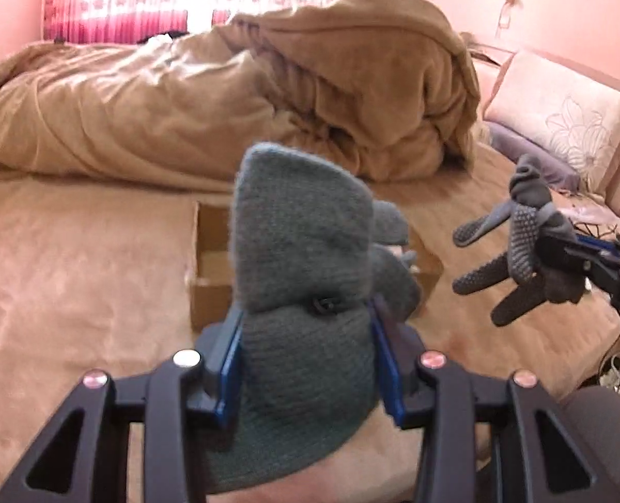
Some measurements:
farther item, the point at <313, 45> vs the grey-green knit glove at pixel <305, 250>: The point at <313, 45>
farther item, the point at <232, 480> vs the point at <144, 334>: The point at <144, 334>
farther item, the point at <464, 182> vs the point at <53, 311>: The point at <464, 182>
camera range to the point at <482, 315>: 36.1 cm
